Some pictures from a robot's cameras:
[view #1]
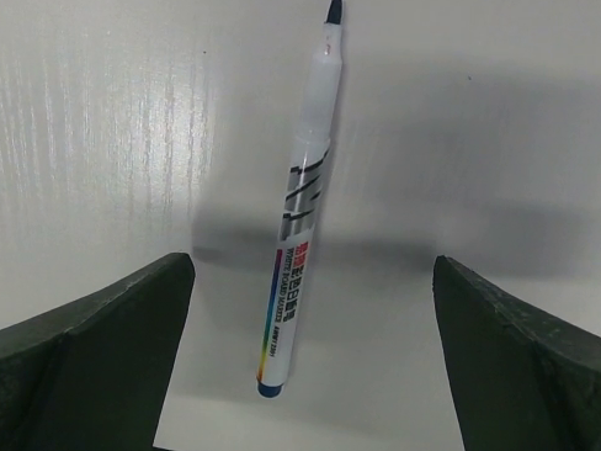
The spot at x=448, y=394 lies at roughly one hundred seventy-nine millimetres from the camera.
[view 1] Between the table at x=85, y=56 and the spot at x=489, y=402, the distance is one hundred twenty-nine millimetres.
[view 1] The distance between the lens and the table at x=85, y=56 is one hundred thirty millimetres.
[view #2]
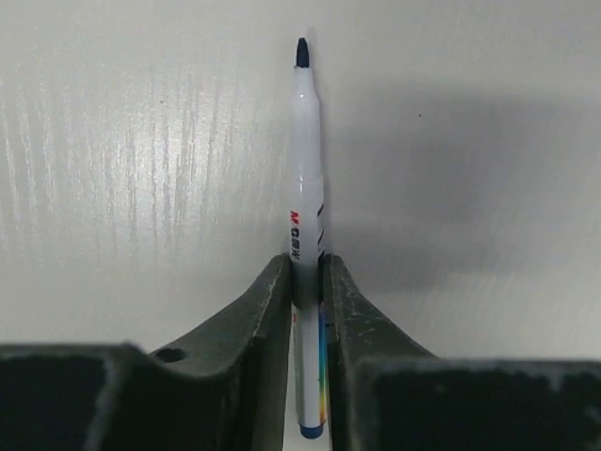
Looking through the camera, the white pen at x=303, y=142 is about one hundred twenty-five millimetres away.
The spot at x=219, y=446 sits sixty millimetres from the camera.
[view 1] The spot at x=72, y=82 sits one hundred thirty-five millimetres from the camera.
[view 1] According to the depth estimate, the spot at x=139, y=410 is one hundred fourteen millimetres from the camera.
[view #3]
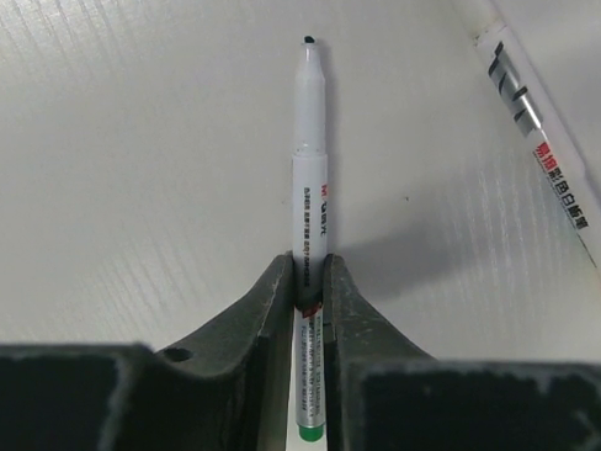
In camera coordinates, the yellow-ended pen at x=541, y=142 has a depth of one hundred twenty-five millimetres.
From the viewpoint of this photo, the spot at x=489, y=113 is one hundred twenty-five millimetres away.
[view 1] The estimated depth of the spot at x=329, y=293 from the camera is one hundred sixty-one millimetres.
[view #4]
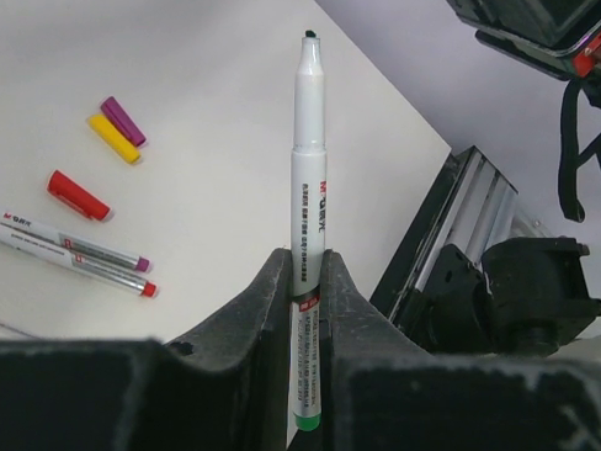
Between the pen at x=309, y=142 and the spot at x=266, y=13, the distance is four hundred fifty-one millimetres.
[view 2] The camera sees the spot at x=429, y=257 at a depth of one hundred forty-two millimetres.
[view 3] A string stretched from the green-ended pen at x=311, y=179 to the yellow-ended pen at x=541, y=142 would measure sixty-three millimetres.
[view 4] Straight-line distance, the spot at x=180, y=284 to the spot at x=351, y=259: one hundred sixty-five millimetres.
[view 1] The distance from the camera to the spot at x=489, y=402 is ninety-three millimetres.
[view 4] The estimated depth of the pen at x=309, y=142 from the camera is one hundred twenty-eight millimetres.
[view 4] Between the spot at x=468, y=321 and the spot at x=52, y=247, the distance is three hundred twelve millimetres.
